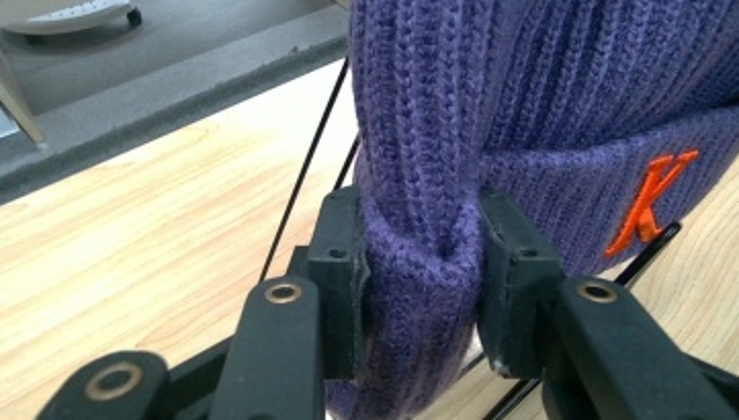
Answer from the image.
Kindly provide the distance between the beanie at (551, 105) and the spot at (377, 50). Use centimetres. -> 4.4 centimetres
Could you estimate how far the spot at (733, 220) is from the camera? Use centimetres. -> 36.0 centimetres
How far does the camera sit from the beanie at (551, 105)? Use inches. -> 3.6 inches
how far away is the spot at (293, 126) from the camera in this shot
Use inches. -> 16.6 inches
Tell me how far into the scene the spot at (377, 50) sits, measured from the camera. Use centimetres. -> 6.7 centimetres
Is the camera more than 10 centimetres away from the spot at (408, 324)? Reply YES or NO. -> NO
